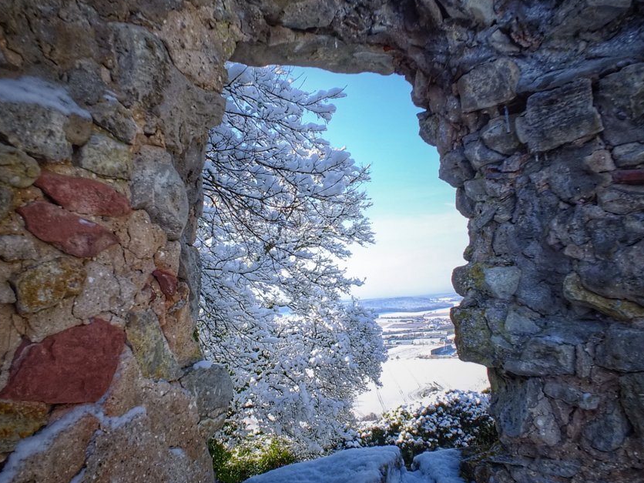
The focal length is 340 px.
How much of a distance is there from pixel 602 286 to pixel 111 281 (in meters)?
2.16

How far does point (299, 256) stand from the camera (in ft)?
12.3

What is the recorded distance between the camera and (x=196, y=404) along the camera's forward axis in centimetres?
137

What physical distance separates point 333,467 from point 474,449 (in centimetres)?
90

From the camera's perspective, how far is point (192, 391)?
1376 millimetres

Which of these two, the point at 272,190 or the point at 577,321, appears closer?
the point at 577,321

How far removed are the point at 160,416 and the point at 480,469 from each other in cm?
168

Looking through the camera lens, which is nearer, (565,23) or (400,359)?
(565,23)

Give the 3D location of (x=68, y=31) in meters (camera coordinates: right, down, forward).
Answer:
(-0.90, -0.74, 1.18)

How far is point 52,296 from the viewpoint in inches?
40.7

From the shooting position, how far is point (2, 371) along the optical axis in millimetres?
941

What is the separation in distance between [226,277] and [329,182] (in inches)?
55.7

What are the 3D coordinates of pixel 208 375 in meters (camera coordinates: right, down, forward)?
(-0.50, 0.59, 1.45)

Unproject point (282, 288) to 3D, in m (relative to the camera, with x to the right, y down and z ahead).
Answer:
(-0.47, 0.55, 3.90)

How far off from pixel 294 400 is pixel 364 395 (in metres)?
15.7

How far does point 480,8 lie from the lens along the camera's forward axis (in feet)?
6.68

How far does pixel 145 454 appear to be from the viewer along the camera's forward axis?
1163 millimetres

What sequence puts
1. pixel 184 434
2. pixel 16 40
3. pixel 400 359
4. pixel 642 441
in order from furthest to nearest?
pixel 400 359 → pixel 642 441 → pixel 184 434 → pixel 16 40

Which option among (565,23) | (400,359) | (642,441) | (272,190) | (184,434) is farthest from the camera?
(400,359)

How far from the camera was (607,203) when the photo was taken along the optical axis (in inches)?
68.0

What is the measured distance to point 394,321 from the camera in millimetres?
18708

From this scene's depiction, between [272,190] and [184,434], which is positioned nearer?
[184,434]

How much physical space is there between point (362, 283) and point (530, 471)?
3.29 metres
